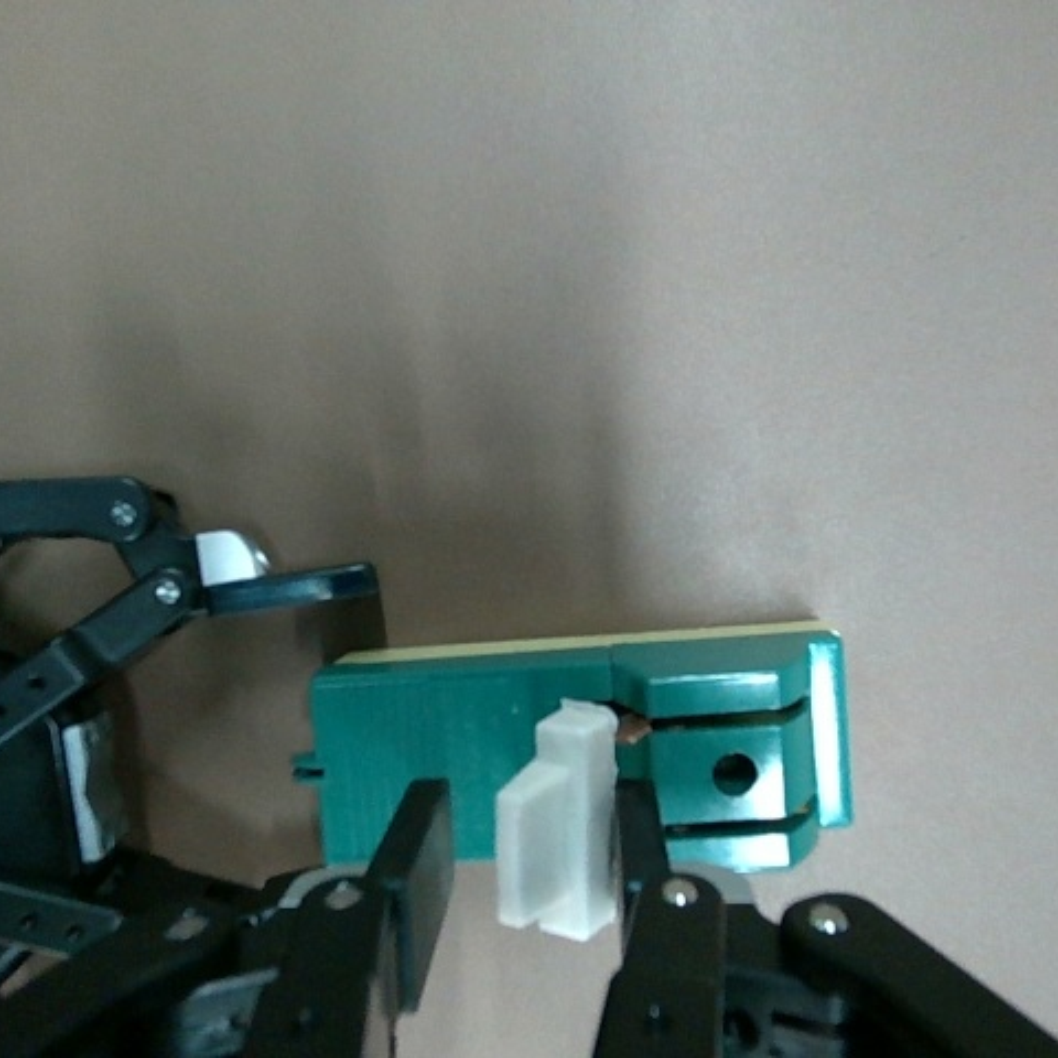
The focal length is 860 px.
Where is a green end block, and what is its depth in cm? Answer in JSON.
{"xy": [741, 754], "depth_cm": 16.9}
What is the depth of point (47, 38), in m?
0.217
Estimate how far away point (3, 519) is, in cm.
17.9
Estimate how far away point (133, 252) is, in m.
0.217
